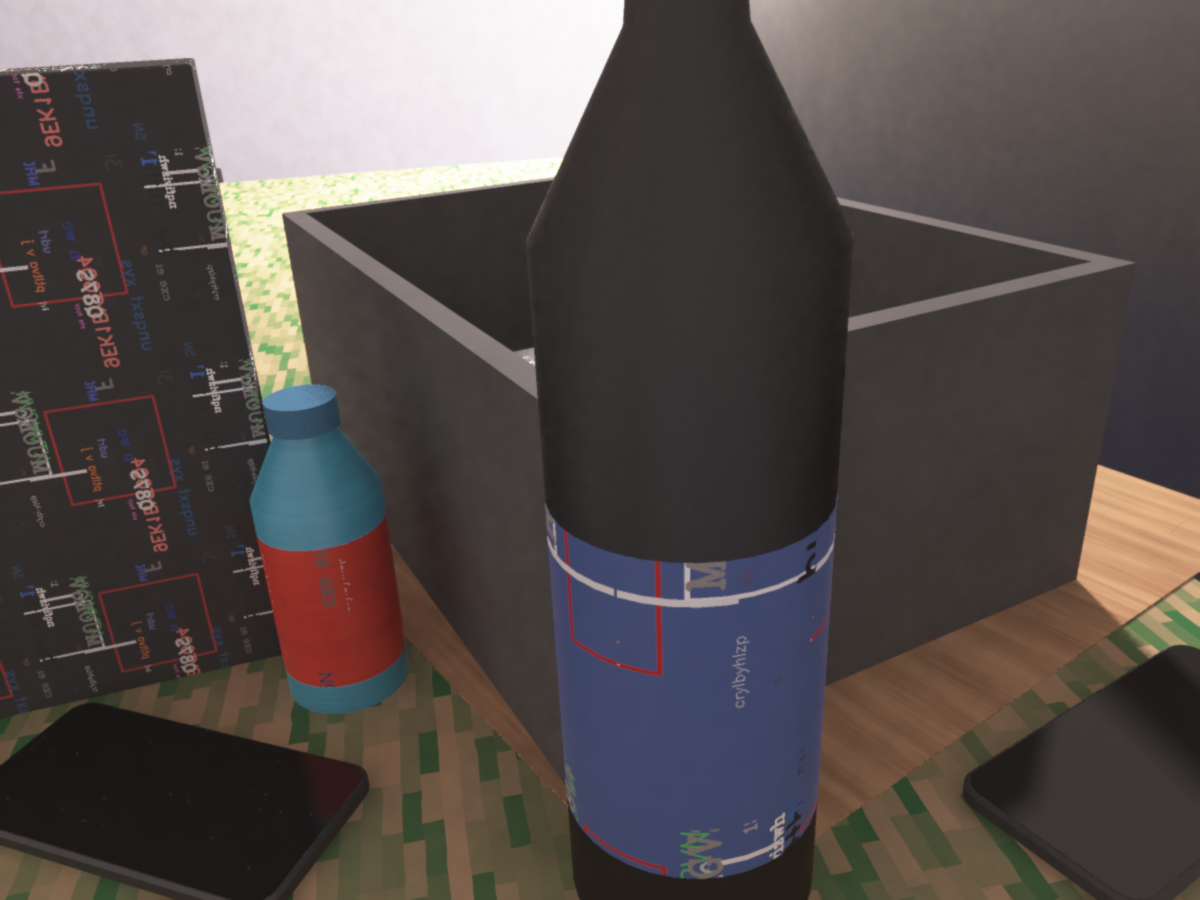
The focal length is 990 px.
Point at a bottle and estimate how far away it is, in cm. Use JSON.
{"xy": [327, 557], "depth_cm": 42.0}
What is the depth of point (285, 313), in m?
1.045
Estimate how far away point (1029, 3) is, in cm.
98.3
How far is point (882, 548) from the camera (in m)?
0.440
